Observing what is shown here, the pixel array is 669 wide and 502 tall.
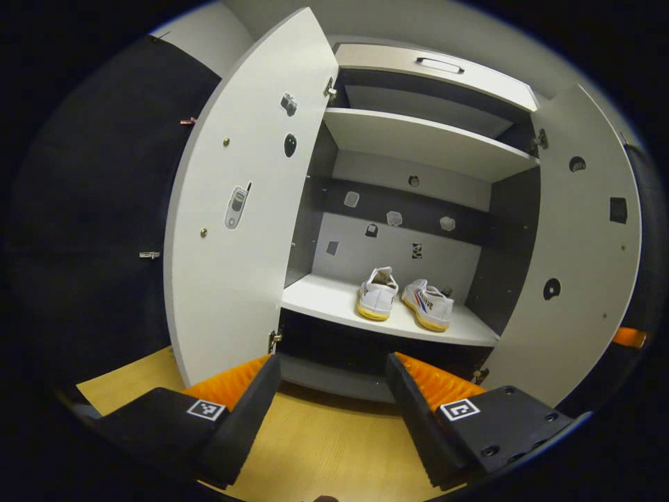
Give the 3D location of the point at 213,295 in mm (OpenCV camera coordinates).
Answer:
(-133, 55, 215)

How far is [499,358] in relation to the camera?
0.290m

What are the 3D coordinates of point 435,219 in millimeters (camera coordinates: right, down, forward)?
(291, -102, 592)

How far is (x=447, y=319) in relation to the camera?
362mm

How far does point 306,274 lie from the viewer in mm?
626

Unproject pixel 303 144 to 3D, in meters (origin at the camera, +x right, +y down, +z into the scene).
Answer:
(-0.050, -0.198, 0.325)

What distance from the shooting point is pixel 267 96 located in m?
0.191

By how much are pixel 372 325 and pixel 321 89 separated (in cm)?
50.5

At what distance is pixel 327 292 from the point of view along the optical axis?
0.516 m

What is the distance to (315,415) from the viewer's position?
0.401 metres

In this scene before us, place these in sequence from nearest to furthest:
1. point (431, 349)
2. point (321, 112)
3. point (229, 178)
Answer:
1. point (229, 178)
2. point (321, 112)
3. point (431, 349)

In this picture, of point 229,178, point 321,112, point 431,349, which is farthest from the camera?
point 431,349

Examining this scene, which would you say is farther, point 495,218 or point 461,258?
point 461,258

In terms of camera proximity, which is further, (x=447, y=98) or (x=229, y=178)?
(x=447, y=98)

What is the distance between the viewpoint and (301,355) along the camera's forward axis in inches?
19.52

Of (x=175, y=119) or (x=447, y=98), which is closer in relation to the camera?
(x=447, y=98)

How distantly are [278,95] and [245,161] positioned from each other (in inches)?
4.51

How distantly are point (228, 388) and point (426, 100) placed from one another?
2.513 ft

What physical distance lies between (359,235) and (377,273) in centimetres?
19.7

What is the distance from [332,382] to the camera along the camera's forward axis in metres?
0.411

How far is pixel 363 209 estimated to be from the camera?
0.637m

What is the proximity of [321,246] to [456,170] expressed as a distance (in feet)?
1.611

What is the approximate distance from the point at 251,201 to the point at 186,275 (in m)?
0.125
